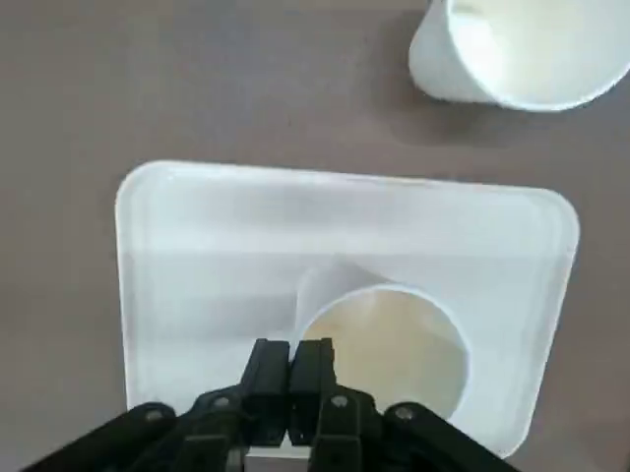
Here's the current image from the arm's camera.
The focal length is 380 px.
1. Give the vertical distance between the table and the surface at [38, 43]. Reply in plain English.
Its height is 0.0 centimeters.
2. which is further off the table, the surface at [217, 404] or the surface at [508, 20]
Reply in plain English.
The surface at [217, 404] is higher.
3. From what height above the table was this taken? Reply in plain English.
The camera is at 25.3 centimeters.
